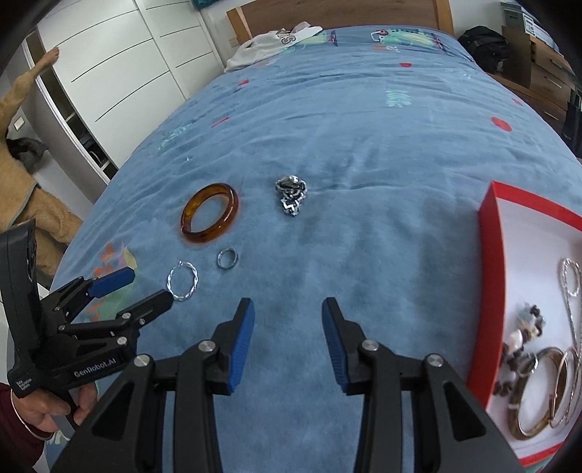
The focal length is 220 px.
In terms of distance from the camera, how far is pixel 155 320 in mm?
190

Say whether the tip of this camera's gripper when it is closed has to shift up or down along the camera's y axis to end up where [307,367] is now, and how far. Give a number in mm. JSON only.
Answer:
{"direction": "down", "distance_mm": 42}

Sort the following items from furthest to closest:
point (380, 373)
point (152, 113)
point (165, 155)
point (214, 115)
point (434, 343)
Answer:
point (152, 113)
point (214, 115)
point (165, 155)
point (434, 343)
point (380, 373)

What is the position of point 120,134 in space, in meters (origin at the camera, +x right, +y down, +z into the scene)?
(-0.878, -0.587, 0.821)

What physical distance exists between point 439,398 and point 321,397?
0.087 metres

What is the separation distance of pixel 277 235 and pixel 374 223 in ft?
0.272

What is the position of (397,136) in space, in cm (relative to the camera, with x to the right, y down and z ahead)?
(13.3, -13.2, 22.5)

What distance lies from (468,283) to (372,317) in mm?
77

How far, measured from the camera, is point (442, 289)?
0.123 meters

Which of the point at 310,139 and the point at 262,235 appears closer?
the point at 262,235

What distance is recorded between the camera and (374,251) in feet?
0.508

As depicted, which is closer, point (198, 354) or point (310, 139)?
point (198, 354)

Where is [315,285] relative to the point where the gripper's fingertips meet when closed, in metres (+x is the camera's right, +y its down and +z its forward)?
(0.019, -0.008, 0.029)

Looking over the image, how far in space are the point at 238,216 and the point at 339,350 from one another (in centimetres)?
17.6

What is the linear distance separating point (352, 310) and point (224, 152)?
0.284 m

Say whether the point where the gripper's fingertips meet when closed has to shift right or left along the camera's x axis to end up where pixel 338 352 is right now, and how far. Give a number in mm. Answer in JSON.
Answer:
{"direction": "right", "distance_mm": 19}

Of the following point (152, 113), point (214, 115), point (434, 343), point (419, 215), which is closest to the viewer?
point (434, 343)

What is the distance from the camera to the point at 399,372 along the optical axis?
0.214 ft

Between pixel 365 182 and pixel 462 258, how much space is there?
0.113 meters

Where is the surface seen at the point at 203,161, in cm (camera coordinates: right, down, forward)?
(-13.3, -13.3, 31.8)

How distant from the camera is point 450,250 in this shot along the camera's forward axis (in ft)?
0.440

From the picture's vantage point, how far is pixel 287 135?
0.278 m

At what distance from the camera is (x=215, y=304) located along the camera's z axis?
0.178m

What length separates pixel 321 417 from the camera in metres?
0.107

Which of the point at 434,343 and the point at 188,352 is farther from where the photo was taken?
the point at 434,343

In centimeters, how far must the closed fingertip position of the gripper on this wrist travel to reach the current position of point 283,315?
2.8

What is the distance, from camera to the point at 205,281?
19.6 centimetres
